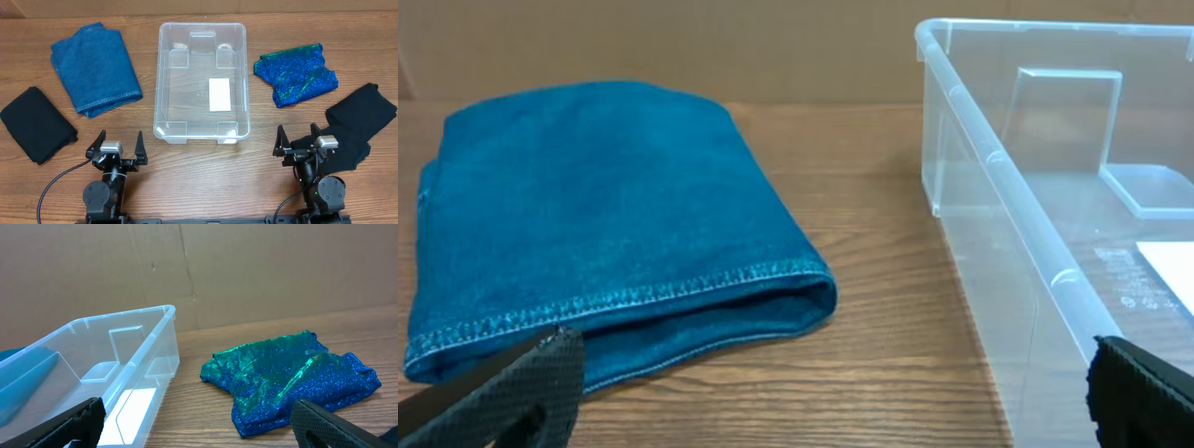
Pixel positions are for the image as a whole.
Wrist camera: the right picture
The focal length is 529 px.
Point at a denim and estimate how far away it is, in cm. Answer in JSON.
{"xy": [591, 232], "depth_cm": 30.4}
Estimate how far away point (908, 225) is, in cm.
42.0
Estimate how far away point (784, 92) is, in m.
0.62
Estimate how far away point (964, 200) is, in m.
0.33
